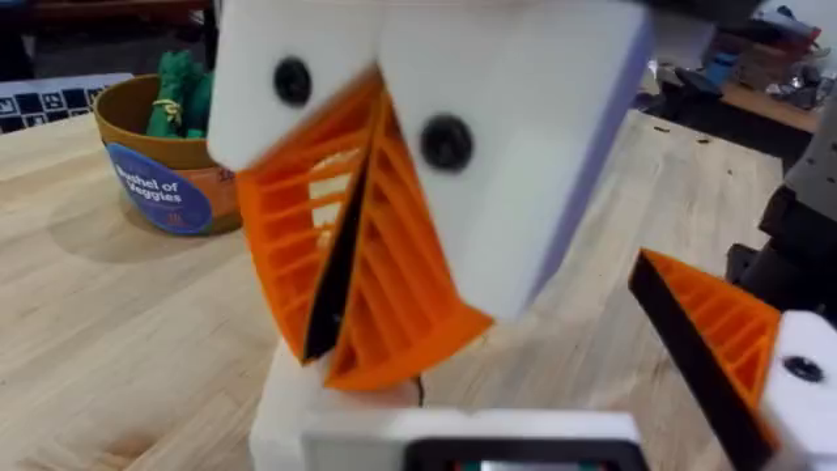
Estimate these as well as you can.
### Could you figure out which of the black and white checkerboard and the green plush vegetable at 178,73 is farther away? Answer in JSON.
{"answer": "black and white checkerboard"}

